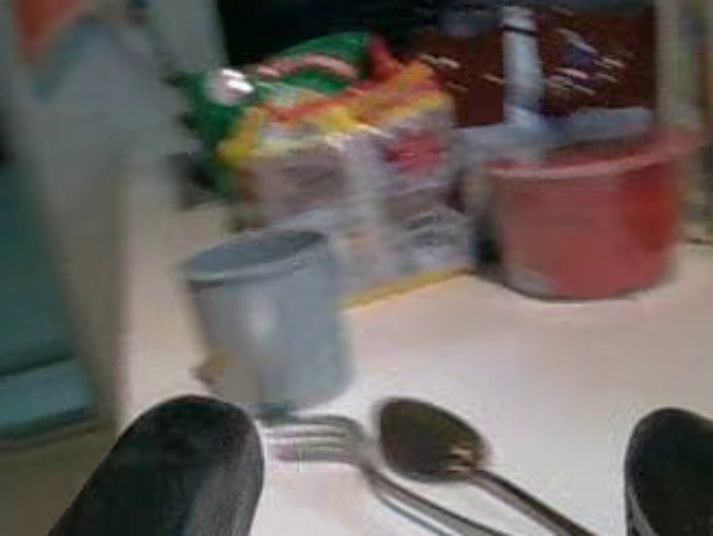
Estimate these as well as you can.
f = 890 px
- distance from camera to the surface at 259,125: 574 millimeters
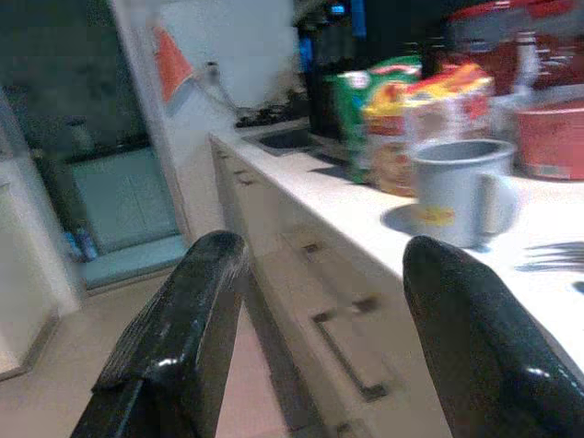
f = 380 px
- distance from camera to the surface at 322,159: 796 millimeters
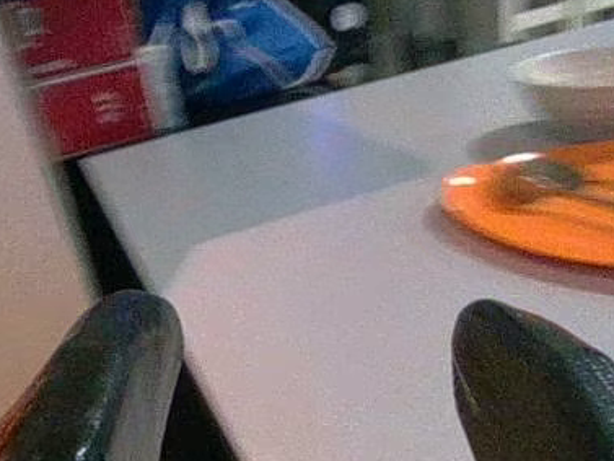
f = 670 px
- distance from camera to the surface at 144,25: 974 millimeters
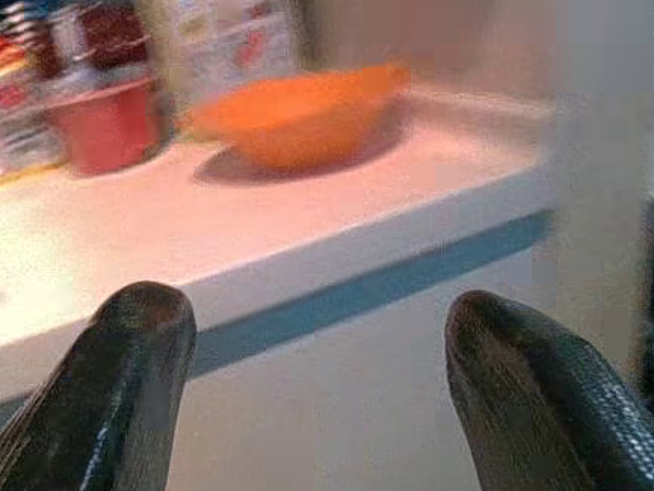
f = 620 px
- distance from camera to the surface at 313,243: 355 millimeters
